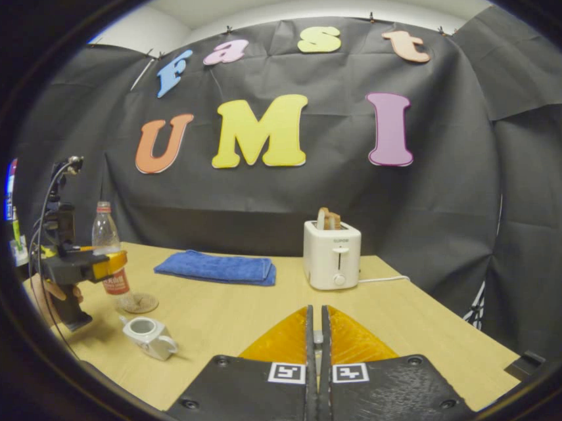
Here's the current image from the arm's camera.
Compute the depth of pixel column 197, row 302 in camera coordinates. [meters]
Answer: Close to 0.418 metres.
depth of pixel column 219, row 172 relative to pixel column 382, row 155, how much more
[meters]
Answer: About 0.153 metres further away.
How far away does pixel column 316, row 251 sit from the point where this was shot, in meters?
Answer: It's 0.487 metres away.
